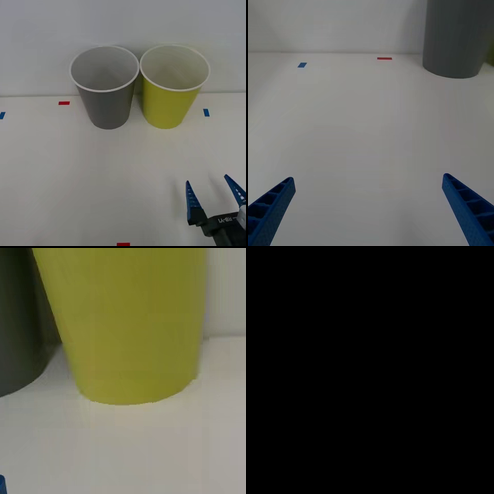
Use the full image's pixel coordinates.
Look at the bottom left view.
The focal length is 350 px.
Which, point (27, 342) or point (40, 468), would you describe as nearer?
point (40, 468)

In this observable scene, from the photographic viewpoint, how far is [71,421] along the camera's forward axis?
378 mm

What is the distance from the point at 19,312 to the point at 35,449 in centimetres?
17.1

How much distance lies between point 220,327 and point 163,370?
0.187m

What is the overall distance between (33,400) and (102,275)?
7.37 inches

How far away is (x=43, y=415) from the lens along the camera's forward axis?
0.393 meters

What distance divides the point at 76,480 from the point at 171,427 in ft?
0.350

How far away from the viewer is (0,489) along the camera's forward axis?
142mm

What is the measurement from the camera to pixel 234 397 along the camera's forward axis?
1.251ft

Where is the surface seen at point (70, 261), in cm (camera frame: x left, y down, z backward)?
(4.6, -9.7, -31.5)

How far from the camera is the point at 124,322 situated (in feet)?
1.115

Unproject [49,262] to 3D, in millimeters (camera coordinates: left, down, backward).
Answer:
(68, -101, -333)

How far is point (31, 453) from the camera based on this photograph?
33.7cm

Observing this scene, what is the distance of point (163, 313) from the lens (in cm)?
34.2

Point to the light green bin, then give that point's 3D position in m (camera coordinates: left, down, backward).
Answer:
[124,271], at (-0.002, -0.087, -0.312)

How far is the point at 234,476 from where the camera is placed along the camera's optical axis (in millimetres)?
279

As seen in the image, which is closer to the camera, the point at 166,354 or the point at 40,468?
the point at 40,468

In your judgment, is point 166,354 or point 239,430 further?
point 166,354
